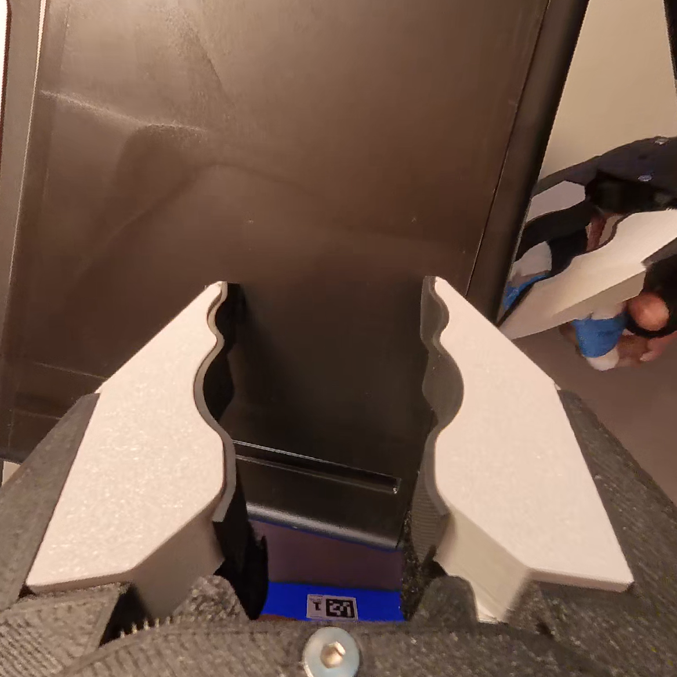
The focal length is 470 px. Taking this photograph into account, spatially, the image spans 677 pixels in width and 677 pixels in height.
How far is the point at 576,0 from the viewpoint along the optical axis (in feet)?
0.463

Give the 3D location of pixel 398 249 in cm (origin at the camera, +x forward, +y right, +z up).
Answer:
(15.0, 1.9, 2.9)

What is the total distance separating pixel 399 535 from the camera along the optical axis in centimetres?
16.3

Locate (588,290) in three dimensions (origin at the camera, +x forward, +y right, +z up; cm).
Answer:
(19.5, 10.3, 2.0)

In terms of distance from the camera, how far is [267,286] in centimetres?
15.1

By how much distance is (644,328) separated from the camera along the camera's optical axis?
21.9 cm

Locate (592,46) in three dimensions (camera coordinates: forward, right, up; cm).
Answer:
(34.6, 18.5, 21.3)

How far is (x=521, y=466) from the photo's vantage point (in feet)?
0.254

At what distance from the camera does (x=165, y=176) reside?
147 millimetres

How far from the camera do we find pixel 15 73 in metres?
0.338

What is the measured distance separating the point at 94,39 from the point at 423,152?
4.15 inches

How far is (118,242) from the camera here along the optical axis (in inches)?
5.87

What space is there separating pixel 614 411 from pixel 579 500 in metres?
0.367

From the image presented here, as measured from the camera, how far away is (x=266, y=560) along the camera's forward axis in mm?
395

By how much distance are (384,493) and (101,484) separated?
10.7 cm
